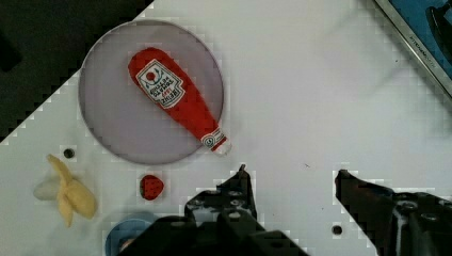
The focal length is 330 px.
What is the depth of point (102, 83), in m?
0.558
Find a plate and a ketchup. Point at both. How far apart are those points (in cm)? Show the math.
Plate: at (106, 116), depth ~ 56.2 cm
Ketchup: at (176, 100), depth ~ 52.9 cm
Difference in the image plane ~ 12.7 cm
Depth difference = 56.2 - 52.9 = 3.3 cm
Total distance = sqrt(difference in the image plane**2 + depth difference**2) = sqrt(12.7**2 + 3.3**2) = 13.1 cm
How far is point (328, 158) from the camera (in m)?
0.580
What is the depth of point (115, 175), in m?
0.569
